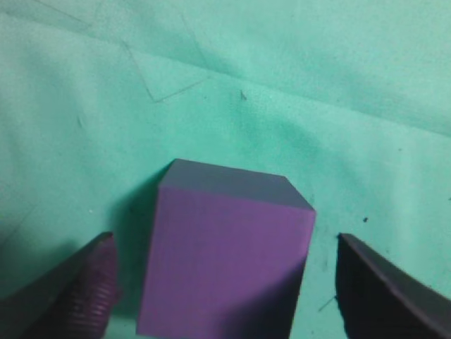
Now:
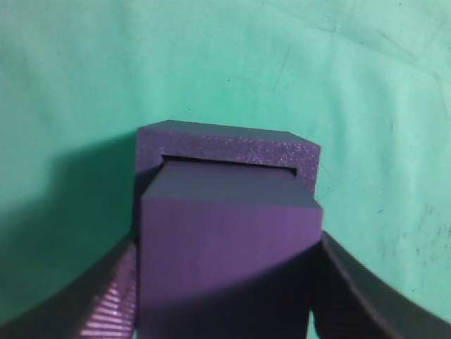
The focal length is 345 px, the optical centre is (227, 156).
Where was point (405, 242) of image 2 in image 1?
hidden
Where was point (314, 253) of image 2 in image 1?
on the gripper
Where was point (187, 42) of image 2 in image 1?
out of view
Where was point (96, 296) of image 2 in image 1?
on the gripper
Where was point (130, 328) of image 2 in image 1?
on the gripper
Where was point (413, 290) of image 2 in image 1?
hidden
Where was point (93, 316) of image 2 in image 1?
on the gripper
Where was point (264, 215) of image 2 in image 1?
moved
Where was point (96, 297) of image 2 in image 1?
on the gripper
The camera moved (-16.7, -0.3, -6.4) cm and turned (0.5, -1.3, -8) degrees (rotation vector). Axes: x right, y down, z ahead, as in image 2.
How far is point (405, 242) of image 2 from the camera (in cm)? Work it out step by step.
Same point in image 1: hidden, so can't triangulate
Depth ≈ 25.5 cm
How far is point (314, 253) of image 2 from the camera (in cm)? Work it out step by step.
Same point in image 1: it moves with the camera, so can't triangulate
Depth ≈ 10.6 cm
